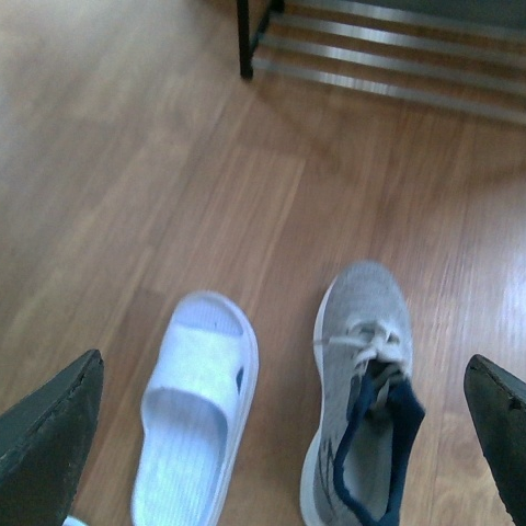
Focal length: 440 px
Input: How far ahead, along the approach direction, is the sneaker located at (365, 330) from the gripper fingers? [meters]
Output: around 0.245 meters
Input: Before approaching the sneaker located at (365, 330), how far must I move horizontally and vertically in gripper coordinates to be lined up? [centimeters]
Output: 9.9 centimeters to the right, then 18.2 centimeters down
